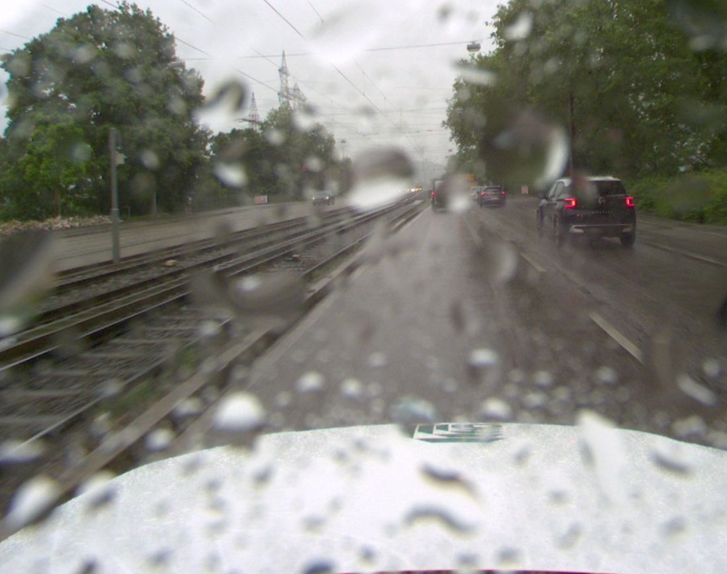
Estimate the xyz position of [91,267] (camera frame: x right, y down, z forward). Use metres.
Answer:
(-6.32, -0.58, 16.24)

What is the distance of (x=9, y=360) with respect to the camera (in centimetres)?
794

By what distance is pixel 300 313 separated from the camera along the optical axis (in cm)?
776

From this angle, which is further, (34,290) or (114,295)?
(34,290)

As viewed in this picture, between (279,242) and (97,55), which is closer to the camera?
(279,242)

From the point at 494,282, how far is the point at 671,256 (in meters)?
4.68

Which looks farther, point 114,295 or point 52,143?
point 52,143

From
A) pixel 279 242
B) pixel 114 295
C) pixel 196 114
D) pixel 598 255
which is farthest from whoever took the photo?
pixel 196 114

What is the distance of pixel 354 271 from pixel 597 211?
5457mm

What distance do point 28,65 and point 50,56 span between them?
2965mm

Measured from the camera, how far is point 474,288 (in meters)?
9.34

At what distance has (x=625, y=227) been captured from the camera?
13.0m

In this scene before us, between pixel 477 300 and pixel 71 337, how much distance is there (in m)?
5.26

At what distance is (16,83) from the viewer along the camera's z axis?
45388 mm

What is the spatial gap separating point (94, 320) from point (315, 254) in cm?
904

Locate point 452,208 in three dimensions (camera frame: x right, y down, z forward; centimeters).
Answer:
(505, -432, 3522)

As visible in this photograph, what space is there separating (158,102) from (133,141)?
3.96 meters

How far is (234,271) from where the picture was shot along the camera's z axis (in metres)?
14.8

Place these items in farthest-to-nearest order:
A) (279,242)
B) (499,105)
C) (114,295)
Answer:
(499,105), (279,242), (114,295)

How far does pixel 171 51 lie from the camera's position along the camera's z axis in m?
50.2

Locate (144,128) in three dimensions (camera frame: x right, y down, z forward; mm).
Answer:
(-16366, -12112, 50073)

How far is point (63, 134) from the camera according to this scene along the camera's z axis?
128 feet

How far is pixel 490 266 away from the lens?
11663 mm
